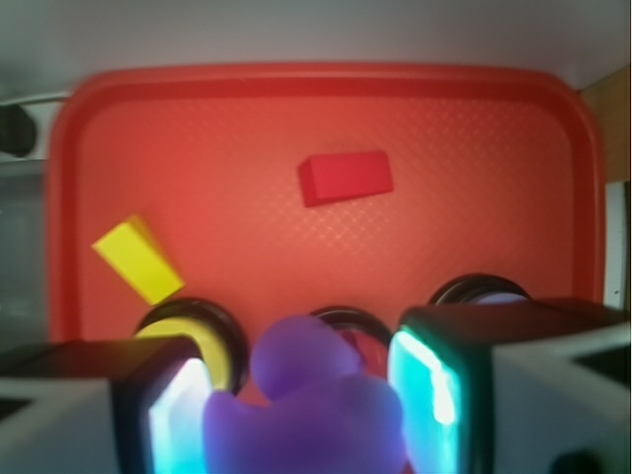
The scene depth at the red tray at (x=247, y=118) is 234 mm.
The point at (x=223, y=248) appears at a camera distance of 237 mm.
The 3D distance between the red tray at (x=247, y=118) and the point at (x=417, y=193) comes to 133 mm.
The picture puts the point at (x=294, y=91) at a depth of 228 mm.
The point at (x=319, y=266) lies at roughly 235 mm from the camera.
